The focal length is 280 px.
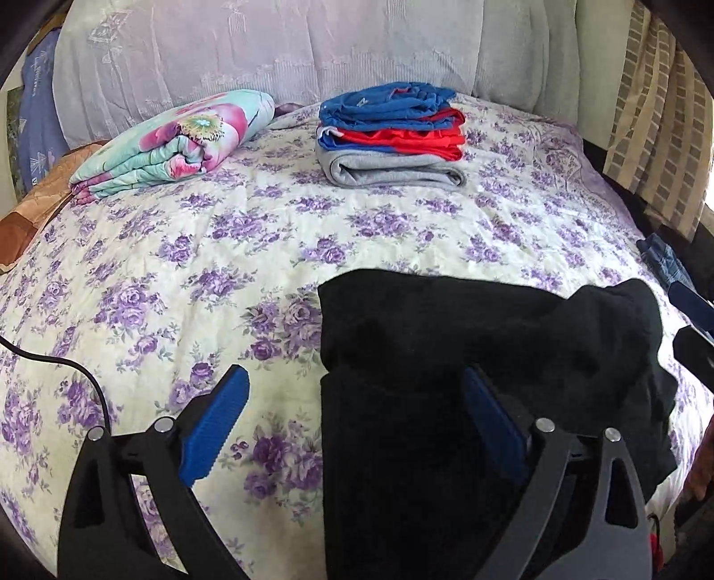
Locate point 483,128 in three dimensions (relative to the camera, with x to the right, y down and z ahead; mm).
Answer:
(330, -422, 552)

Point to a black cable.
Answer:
(58, 360)

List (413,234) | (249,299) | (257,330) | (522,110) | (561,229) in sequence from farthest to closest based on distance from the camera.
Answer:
(522,110) > (561,229) > (413,234) > (249,299) > (257,330)

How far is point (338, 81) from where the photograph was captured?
60.6 centimetres

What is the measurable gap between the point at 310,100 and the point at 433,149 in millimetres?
506

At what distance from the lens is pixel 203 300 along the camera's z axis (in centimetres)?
20.0

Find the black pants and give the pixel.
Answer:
(491, 348)

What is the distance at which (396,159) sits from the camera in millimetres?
362

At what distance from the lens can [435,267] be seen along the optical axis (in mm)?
238

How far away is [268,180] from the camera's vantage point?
14.80 inches

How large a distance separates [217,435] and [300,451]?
0.198 ft

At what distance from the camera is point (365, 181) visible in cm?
36.1

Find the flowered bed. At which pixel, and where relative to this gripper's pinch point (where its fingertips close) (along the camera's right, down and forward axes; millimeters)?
(223, 250), offset (-129, -77, 118)

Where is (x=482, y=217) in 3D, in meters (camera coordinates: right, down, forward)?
(0.169, -0.100, 0.326)

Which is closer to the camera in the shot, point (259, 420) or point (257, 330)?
point (259, 420)

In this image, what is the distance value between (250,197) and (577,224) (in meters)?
0.548

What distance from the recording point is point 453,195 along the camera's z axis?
1.202ft

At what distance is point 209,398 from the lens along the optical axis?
0.085 meters

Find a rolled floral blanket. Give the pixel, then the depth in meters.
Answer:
(179,138), 0.338 meters

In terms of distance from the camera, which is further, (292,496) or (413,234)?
(413,234)

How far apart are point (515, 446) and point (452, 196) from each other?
0.370 meters
